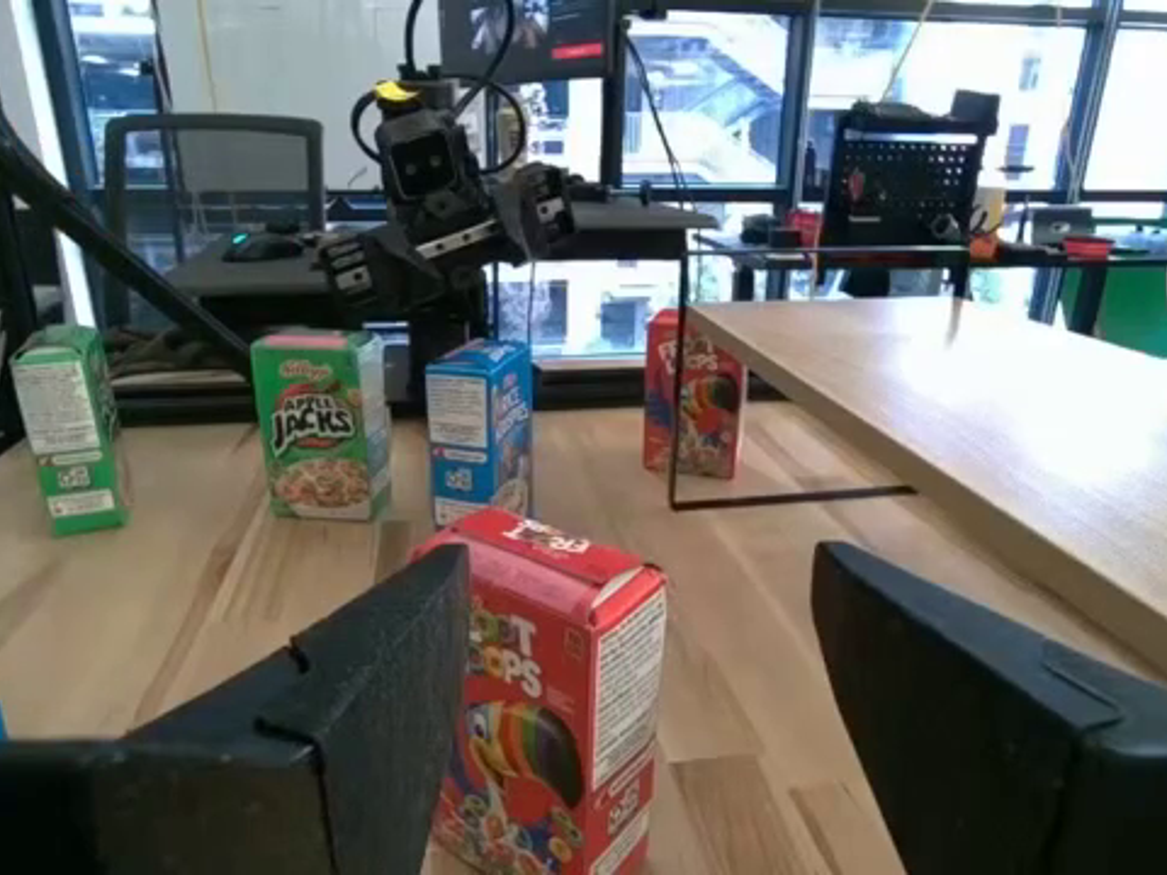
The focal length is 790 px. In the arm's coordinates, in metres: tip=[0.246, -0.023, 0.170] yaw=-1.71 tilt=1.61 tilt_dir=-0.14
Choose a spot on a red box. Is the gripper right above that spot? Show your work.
Red box: at (548, 786)
Where the gripper would land: below the picture
Error right in the picture ≈ -0.017 m
Error up in the picture ≈ 0.102 m
Picture right, in the arm's axes = (cos(yaw), sin(yaw)) = (cos(-1.71), sin(-1.71)) = (-0.139, -0.990)
Picture up, in the arm's axes = (-sin(yaw), cos(yaw)) = (0.990, -0.139)
Move = error right × picture right + error up × picture up = -0.017 × (-0.139, -0.990) + 0.102 × (0.990, -0.139) = (0.103, 0.003) m
Goal = tip + move = (0.246, -0.023) + (0.103, 0.003) = (0.349, -0.020) m
Length of the move = √(0.103² + 0.003²) = 0.103 m
Lined up (within 0.02 m)? 0.103 ≥ 0.02, so no
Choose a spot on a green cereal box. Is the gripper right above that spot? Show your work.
Green cereal box: at (322, 399)
Where the gripper would land: below the picture
Error right in the picture ≈ -0.176 m
Error up in the picture ≈ 0.394 m
Picture right, in the arm's axes = (cos(yaw), sin(yaw)) = (cos(-1.71), sin(-1.71)) = (-0.139, -0.990)
Picture up, in the arm's axes = (-sin(yaw), cos(yaw)) = (0.990, -0.139)
Move = error right × picture right + error up × picture up = -0.176 × (-0.139, -0.990) + 0.394 × (0.990, -0.139) = (0.415, 0.119) m
Goal = tip + move = (0.246, -0.023) + (0.415, 0.119) = (0.661, 0.096) m
Length of the move = √(0.415² + 0.119²) = 0.432 m
Lined up (within 0.02 m)? 0.432 ≥ 0.02, so no
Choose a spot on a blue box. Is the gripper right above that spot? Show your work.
Blue box: at (477, 377)
Where the gripper would land: below the picture
Error right in the picture ≈ -0.068 m
Error up in the picture ≈ 0.339 m
Picture right, in the arm's axes = (cos(yaw), sin(yaw)) = (cos(-1.71), sin(-1.71)) = (-0.139, -0.990)
Picture up, in the arm's axes = (-sin(yaw), cos(yaw)) = (0.990, -0.139)
Move = error right × picture right + error up × picture up = -0.068 × (-0.139, -0.990) + 0.339 × (0.990, -0.139) = (0.345, 0.020) m
Goal = tip + move = (0.246, -0.023) + (0.345, 0.020) = (0.591, -0.003) m
Length of the move = √(0.345² + 0.020²) = 0.346 m
Lined up (within 0.02 m)? 0.346 ≥ 0.02, so no
